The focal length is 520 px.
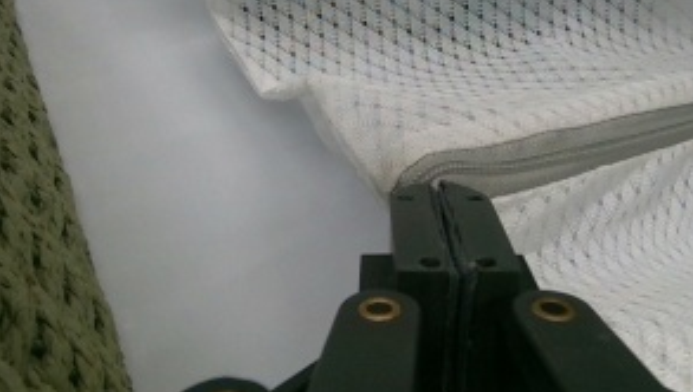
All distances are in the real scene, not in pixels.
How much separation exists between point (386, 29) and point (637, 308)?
0.136 metres

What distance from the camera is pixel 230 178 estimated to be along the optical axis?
0.195 m

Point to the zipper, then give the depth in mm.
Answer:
(580,147), 163 mm

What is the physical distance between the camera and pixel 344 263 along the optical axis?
0.559 feet

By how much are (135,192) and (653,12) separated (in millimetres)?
217

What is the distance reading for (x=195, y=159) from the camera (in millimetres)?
201

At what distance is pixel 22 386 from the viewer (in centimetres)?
7.9

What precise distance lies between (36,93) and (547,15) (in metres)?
0.211

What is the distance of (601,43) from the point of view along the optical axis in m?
0.206

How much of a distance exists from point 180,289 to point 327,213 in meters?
0.054

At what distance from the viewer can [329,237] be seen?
0.177 meters

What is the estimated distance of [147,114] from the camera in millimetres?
219

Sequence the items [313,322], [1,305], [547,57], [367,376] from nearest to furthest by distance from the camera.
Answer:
[367,376], [1,305], [313,322], [547,57]

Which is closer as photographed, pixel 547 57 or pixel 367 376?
pixel 367 376

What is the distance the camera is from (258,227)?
0.591 feet

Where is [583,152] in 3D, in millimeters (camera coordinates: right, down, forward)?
(77, -14, 162)

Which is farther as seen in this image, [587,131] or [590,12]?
[590,12]

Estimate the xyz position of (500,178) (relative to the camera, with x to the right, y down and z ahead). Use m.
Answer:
(0.046, -0.005, 0.151)
